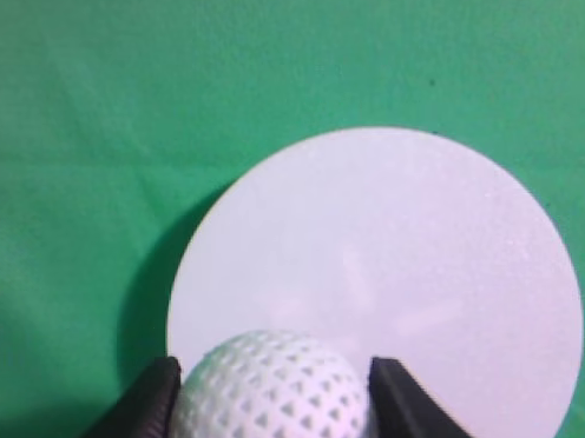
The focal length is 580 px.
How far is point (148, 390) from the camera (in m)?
0.100
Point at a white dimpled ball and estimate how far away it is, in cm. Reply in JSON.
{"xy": [274, 430], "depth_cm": 9.5}
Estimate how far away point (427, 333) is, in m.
0.170
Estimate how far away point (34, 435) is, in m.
0.191
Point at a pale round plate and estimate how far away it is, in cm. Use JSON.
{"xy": [383, 241], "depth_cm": 17.0}
